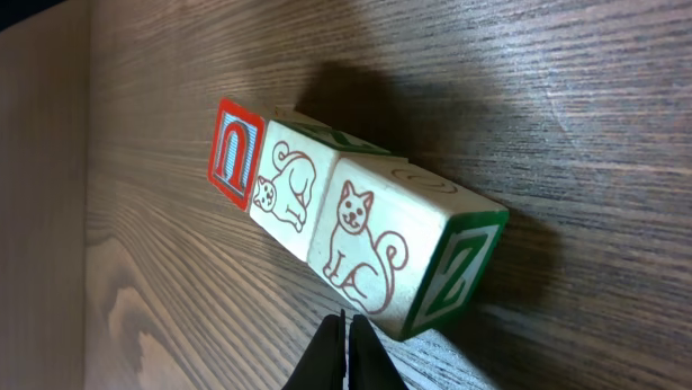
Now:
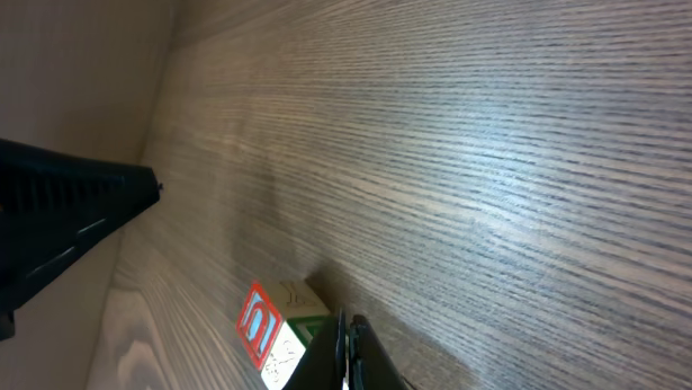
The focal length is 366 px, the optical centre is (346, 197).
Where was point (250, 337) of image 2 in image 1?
[227, 177]
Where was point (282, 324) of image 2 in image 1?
[267, 127]
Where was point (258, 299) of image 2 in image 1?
[230, 119]
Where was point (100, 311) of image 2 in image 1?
[81, 275]
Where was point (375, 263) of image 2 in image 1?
[390, 27]
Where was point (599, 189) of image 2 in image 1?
out of view
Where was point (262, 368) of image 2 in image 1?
[250, 204]
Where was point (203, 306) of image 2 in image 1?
[179, 213]
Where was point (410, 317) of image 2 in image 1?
[458, 69]
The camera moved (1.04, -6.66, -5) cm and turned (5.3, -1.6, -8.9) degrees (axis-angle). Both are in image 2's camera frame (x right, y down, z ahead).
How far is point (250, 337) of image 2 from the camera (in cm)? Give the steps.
In image 1: (227, 177)
Lens distortion: small
With the camera's turn undone = (227, 177) rotated by (-5.3, 1.6, 8.9) degrees = (240, 194)
Shift in y = 194 - 337 = -143 px
Pixels from centre = 194 - 197 = -3 px
Depth = (focal length * move down - pixels from centre * move ahead) / shift = (366 * (-6.66) - (-3) * (-5)) / (-143) = (-2437.56 - 15) / (-143) = -2452.56 / (-143) = 17.2 cm
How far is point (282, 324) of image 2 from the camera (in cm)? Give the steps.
In image 1: (267, 127)
Lens distortion: small
With the camera's turn undone = (267, 127) rotated by (-5.3, 1.6, 8.9) degrees = (288, 151)
Shift in y = 151 - 324 = -173 px
Pixels from centre = 151 - 197 = -46 px
Depth = (focal length * move down - pixels from centre * move ahead) / shift = (366 * (-6.66) - (-46) * (-5)) / (-173) = (-2437.56 - 230) / (-173) = -2667.56 / (-173) = 15.4 cm
